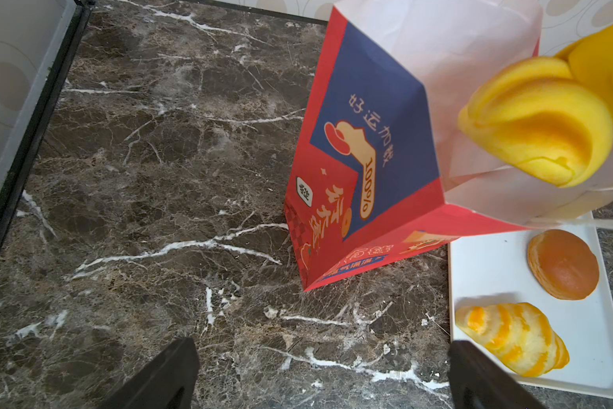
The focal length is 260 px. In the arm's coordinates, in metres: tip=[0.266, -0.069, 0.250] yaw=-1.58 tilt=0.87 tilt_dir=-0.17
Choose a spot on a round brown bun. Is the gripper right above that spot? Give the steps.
Round brown bun: at (562, 260)
Going straight down, the gripper lands at: (286, 326)
Error right in the image ~ 0.384 m
Error up in the image ~ 0.077 m
Image right, in the arm's axes = (cos(yaw), sin(yaw)) = (cos(-1.58), sin(-1.58)) = (-0.009, -1.000)
Image up, in the arm's axes = (-sin(yaw), cos(yaw)) = (1.000, -0.009)
Move = error right * image right + error up * image up = 0.384 * (-0.009, -1.000) + 0.077 * (1.000, -0.009) = (0.074, -0.385) m
Target = tip + move = (0.266, -0.069) + (0.074, -0.385) = (0.340, -0.454) m
Distance to move = sqrt(0.074**2 + (-0.385)**2) = 0.392 m
Lined up (within 0.02 m)? 0.392 >= 0.02, so no
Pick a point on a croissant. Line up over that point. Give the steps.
Croissant: at (512, 329)
Going straight down, the gripper lands at: (286, 326)
Error right in the image ~ 0.277 m
Error up in the image ~ -0.005 m
Image right, in the arm's axes = (cos(yaw), sin(yaw)) = (cos(-1.58), sin(-1.58)) = (-0.009, -1.000)
Image up, in the arm's axes = (-sin(yaw), cos(yaw)) = (1.000, -0.009)
Move = error right * image right + error up * image up = 0.277 * (-0.009, -1.000) + (-0.005) * (1.000, -0.009) = (-0.007, -0.277) m
Target = tip + move = (0.266, -0.069) + (-0.007, -0.277) = (0.259, -0.346) m
Distance to move = sqrt((-0.007)**2 + (-0.277)**2) = 0.277 m
Lined up before the move (within 0.02 m)? 0.277 >= 0.02, so no
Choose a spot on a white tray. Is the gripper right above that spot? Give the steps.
White tray: at (491, 276)
Going straight down, the gripper lands at: (286, 326)
Error right in the image ~ 0.299 m
Error up in the image ~ 0.059 m
Image right, in the arm's axes = (cos(yaw), sin(yaw)) = (cos(-1.58), sin(-1.58)) = (-0.009, -1.000)
Image up, in the arm's axes = (-sin(yaw), cos(yaw)) = (1.000, -0.009)
Move = error right * image right + error up * image up = 0.299 * (-0.009, -1.000) + 0.059 * (1.000, -0.009) = (0.056, -0.300) m
Target = tip + move = (0.266, -0.069) + (0.056, -0.300) = (0.322, -0.369) m
Distance to move = sqrt(0.056**2 + (-0.300)**2) = 0.305 m
Lined up (within 0.02 m)? 0.305 >= 0.02, so no
